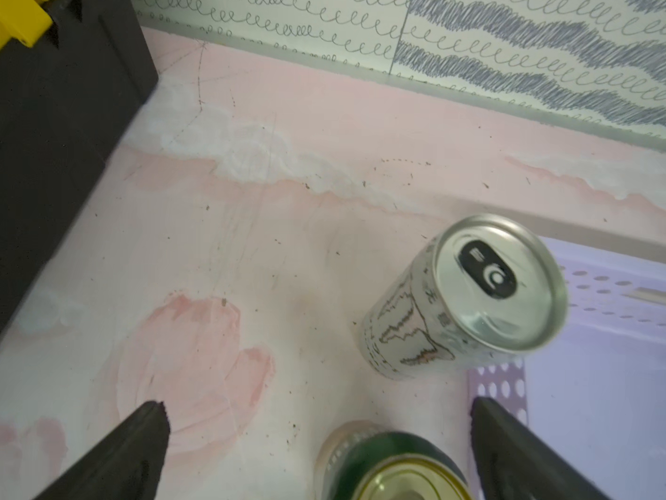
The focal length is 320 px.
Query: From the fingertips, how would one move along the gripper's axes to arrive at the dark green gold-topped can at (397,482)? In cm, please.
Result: 3.1 to the right; 4.6 down; 0.7 forward
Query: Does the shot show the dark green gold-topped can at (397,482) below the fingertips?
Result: yes
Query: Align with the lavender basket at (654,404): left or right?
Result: right
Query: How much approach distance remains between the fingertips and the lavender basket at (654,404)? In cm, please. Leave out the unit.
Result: 10.4
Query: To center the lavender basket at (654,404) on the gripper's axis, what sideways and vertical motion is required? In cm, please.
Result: 26.5 to the right; 13.3 down
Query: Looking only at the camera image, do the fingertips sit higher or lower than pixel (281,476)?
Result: higher
